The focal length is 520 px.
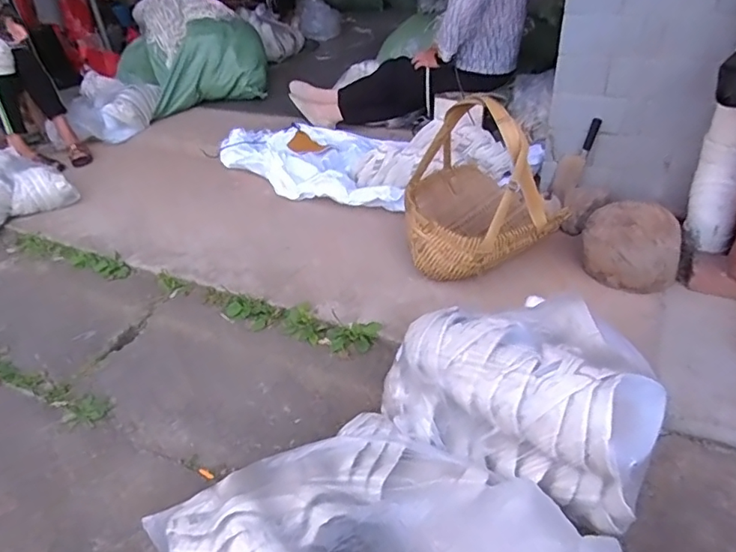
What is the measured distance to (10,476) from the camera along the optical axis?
1051mm

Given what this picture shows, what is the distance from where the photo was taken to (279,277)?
152.5 centimetres

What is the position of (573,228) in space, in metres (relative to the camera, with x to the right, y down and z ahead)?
(0.626, -0.145, 1.570)

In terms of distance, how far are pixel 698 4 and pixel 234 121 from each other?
77.22 inches

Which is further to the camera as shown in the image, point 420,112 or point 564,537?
point 420,112

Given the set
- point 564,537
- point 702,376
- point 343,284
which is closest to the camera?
point 564,537

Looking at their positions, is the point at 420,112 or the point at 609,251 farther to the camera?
the point at 420,112

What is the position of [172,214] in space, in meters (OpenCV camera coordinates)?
(-0.730, -0.230, 1.922)

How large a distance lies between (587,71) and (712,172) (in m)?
0.44

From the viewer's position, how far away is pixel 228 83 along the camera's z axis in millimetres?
2699

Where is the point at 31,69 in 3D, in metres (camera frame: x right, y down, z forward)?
(-1.405, -0.861, 2.152)

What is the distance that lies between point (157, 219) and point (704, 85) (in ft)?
5.78

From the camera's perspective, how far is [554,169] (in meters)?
1.71

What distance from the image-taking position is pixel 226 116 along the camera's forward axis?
2604 millimetres

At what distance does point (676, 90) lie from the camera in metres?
1.39

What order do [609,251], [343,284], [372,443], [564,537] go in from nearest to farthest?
[564,537] < [372,443] < [609,251] < [343,284]

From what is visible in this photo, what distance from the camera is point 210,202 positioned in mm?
1981

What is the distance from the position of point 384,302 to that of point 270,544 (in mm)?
737

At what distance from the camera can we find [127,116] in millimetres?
2456

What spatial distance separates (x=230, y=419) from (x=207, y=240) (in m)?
0.76

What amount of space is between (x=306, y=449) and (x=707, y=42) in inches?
53.25

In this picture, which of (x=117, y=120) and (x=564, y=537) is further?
(x=117, y=120)

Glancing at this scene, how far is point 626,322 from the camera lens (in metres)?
1.24
